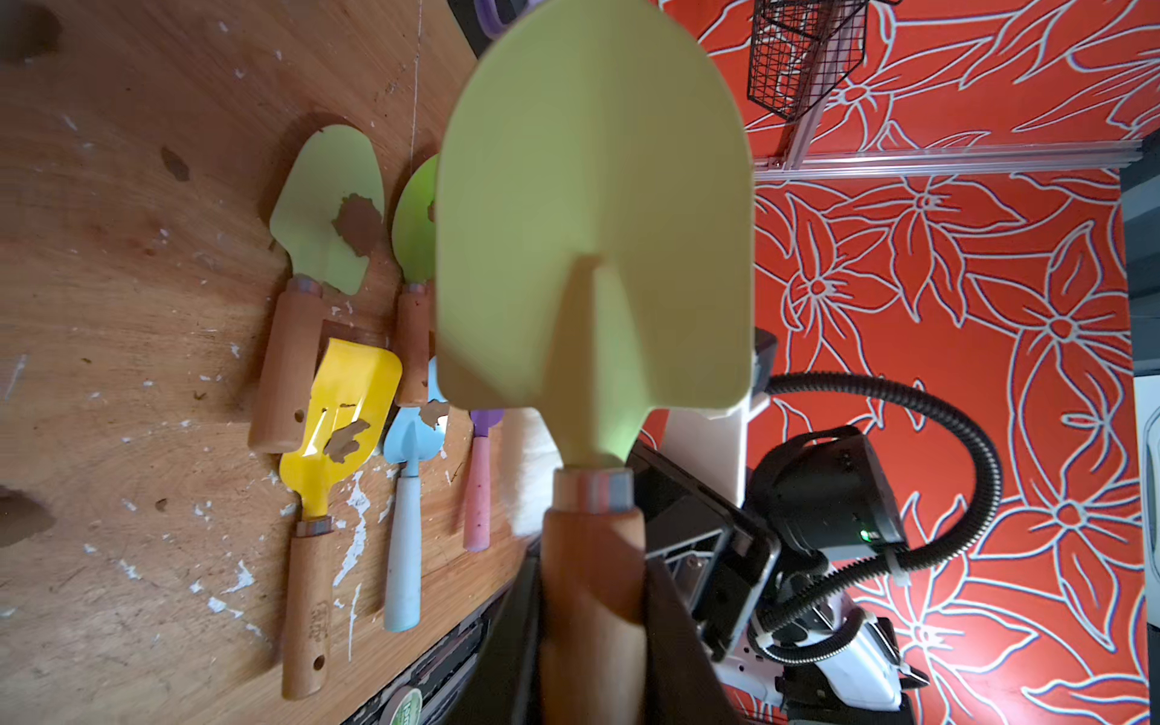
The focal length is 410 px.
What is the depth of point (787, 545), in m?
0.254
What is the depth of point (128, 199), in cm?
16.7
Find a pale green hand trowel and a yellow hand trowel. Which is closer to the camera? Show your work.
Pale green hand trowel: pixel (594, 190), depth ≈ 8.1 cm
Yellow hand trowel: pixel (352, 394), depth ≈ 26.6 cm
Depths: 8.1 < 26.6
Closer to the camera: pale green hand trowel
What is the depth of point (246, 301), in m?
0.213
